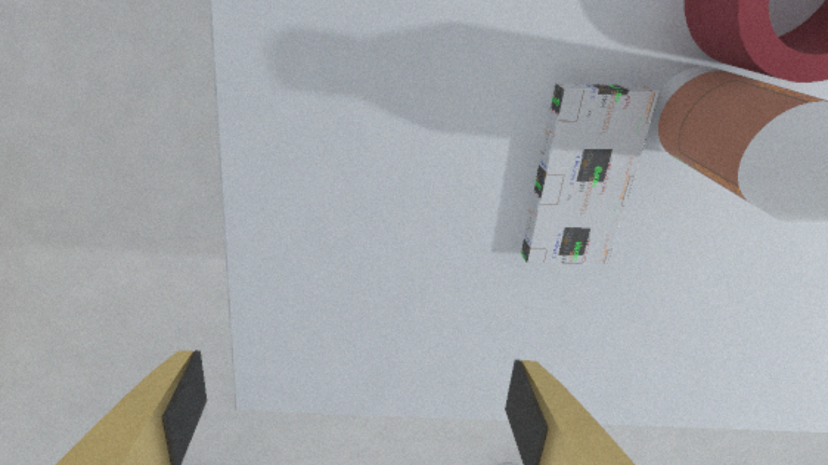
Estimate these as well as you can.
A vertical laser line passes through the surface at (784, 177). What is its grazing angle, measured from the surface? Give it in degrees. 27
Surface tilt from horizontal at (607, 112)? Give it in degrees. 0
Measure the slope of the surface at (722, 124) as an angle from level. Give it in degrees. 90
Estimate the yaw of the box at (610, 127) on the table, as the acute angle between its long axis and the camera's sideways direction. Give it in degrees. 86
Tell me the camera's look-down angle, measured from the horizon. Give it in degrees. 61
